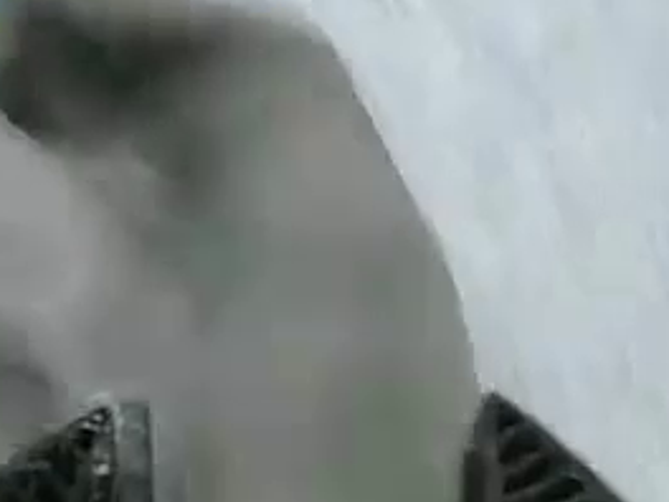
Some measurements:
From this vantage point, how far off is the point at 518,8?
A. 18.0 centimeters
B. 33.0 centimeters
B.
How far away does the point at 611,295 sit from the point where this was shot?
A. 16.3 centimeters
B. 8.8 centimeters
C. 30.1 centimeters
C.
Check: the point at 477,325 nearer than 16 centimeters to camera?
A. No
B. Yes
A.
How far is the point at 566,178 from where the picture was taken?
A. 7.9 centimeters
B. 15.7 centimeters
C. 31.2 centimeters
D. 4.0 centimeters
C.
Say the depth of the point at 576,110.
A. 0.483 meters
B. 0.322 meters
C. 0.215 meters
B.
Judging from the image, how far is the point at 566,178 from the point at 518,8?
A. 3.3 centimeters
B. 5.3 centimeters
B.
